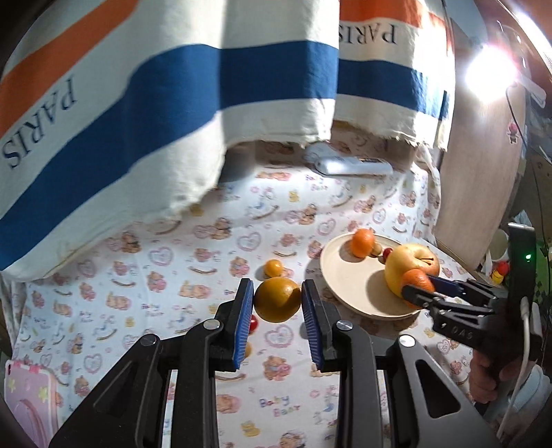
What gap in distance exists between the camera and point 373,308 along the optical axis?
0.859ft

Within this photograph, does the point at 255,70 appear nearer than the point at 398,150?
Yes

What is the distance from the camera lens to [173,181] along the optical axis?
0.127m

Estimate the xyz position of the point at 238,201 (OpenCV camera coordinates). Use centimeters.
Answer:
(-4.7, -3.6, 26.6)

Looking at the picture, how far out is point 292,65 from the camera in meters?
0.156

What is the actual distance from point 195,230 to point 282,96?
0.194 metres

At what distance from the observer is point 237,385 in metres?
0.180

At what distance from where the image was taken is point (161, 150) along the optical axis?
0.114 m

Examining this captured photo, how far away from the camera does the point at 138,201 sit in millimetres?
138

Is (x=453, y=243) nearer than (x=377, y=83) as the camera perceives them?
No

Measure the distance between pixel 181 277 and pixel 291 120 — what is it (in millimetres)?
257

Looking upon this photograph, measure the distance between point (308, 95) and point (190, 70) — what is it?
0.116 meters

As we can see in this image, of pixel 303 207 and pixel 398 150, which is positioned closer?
pixel 303 207

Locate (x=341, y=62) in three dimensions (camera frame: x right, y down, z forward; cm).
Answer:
(10.4, -26.3, 24.4)

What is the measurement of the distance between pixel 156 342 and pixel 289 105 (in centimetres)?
21.0

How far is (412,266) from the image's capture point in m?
0.237

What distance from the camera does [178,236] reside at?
0.860 feet

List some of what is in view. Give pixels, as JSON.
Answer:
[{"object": "red fruit", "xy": [253, 323]}]
